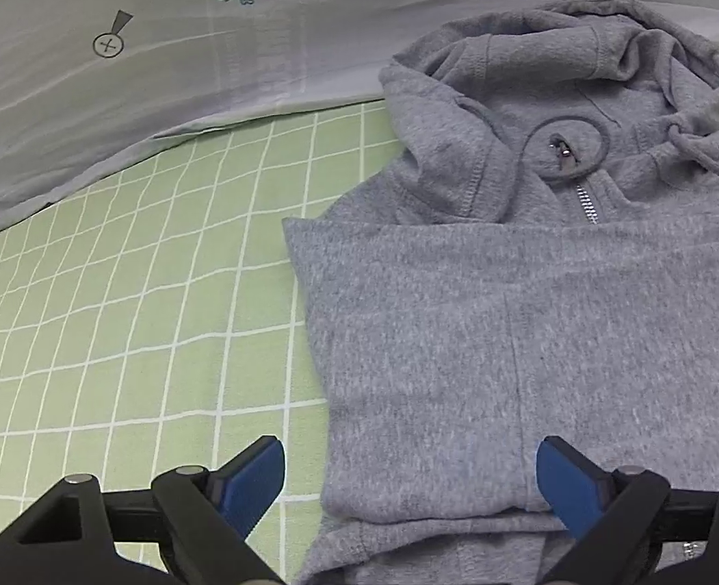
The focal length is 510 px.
distance camera pixel (x=83, y=92)
39.8 cm

Say whether pixel (x=540, y=195) sits closer to the lens than pixel (x=78, y=167) does. (Y/N)
Y

Give the depth of pixel (x=349, y=328) relative to the camera.
24.2 cm

How far is pixel (x=81, y=2) from where the picture was taken?
32.6 cm

Please tell me the depth of pixel (x=231, y=145) as seen from the camera.
40.6 cm

